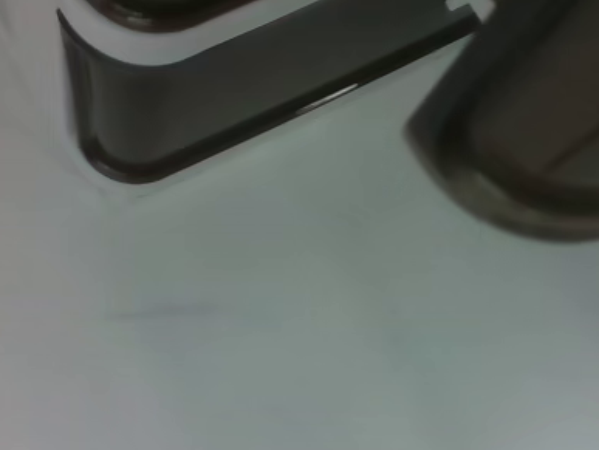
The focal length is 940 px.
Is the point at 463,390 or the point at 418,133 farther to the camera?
the point at 463,390

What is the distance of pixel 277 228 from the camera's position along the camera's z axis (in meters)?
0.299

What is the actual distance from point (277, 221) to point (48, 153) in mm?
74

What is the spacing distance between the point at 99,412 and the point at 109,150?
8.0 cm

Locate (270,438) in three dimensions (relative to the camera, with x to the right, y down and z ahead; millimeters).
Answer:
(-9, 66, 290)

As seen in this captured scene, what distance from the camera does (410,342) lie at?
29.8 centimetres

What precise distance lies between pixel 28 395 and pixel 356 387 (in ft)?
0.331

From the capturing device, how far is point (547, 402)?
30.0 cm

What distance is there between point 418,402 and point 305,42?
0.390 feet

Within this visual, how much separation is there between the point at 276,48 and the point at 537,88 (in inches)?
6.53

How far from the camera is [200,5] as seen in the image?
19.8 centimetres

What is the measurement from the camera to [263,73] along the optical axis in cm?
25.6

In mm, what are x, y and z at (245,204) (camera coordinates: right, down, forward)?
(-17, -6, 299)

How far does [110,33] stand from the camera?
0.197 meters

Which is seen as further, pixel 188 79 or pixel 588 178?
pixel 188 79

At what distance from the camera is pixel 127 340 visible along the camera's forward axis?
0.951 feet

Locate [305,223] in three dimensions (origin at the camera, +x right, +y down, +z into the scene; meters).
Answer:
(0.002, 0.000, 0.300)

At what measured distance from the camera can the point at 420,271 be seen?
301 mm

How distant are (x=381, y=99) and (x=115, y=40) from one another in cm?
12.7

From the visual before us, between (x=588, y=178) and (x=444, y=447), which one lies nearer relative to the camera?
(x=588, y=178)

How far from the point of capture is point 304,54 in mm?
257
